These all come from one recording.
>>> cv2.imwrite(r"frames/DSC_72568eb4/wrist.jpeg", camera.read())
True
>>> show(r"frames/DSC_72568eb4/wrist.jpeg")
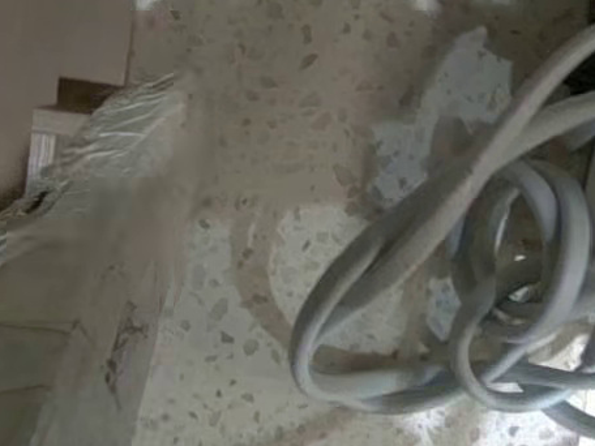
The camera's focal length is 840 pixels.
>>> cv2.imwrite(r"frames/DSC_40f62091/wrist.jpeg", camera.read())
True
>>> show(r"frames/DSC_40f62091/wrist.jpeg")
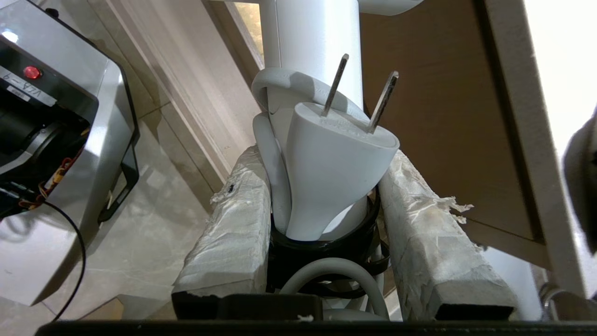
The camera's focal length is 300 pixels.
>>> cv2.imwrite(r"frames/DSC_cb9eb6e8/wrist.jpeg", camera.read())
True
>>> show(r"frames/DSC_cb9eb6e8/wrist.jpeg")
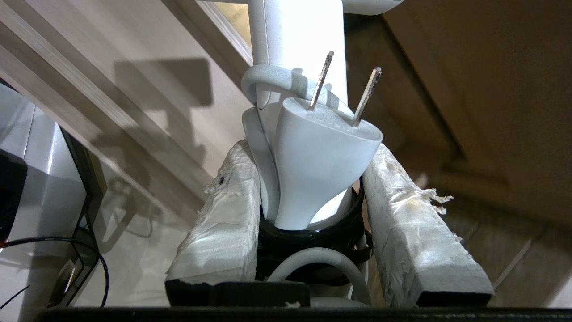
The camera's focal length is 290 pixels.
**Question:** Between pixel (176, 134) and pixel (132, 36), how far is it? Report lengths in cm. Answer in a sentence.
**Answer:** Pixel (132, 36) and pixel (176, 134) sit about 16.3 centimeters from each other.

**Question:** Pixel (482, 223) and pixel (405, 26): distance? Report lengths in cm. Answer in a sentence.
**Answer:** The distance separating pixel (482, 223) and pixel (405, 26) is roughly 44.2 centimeters.

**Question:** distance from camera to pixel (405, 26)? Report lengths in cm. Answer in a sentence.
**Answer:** Pixel (405, 26) has a depth from the camera of 36.7 centimeters.

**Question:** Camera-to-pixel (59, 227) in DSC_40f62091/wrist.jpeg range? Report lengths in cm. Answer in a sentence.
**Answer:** Pixel (59, 227) in DSC_40f62091/wrist.jpeg is at a depth of 69.5 centimeters.

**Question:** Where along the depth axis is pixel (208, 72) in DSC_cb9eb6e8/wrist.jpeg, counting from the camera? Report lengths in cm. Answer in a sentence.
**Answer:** From the lens, pixel (208, 72) in DSC_cb9eb6e8/wrist.jpeg is about 49.3 centimeters away.

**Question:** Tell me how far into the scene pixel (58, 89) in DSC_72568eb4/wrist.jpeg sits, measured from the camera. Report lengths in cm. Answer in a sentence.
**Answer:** Measured from the camera, pixel (58, 89) in DSC_72568eb4/wrist.jpeg is 77.3 centimeters away.

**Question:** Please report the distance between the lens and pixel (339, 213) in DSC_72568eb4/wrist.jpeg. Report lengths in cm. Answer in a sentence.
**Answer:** From the lens, pixel (339, 213) in DSC_72568eb4/wrist.jpeg is about 23.5 centimeters away.

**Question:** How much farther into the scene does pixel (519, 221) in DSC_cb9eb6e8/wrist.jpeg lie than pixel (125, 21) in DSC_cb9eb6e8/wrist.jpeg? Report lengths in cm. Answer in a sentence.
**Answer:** The camera's distance to pixel (519, 221) in DSC_cb9eb6e8/wrist.jpeg is greater than its distance to pixel (125, 21) in DSC_cb9eb6e8/wrist.jpeg by 9.6 centimeters.

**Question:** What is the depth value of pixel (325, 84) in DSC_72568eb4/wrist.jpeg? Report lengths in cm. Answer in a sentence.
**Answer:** The range from the camera to pixel (325, 84) in DSC_72568eb4/wrist.jpeg is 22.9 centimeters.

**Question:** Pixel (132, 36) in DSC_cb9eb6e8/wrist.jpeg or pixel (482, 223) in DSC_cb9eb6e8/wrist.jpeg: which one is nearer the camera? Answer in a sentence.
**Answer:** Between pixel (482, 223) in DSC_cb9eb6e8/wrist.jpeg and pixel (132, 36) in DSC_cb9eb6e8/wrist.jpeg, the nearer to the camera turns out to be pixel (132, 36) in DSC_cb9eb6e8/wrist.jpeg.

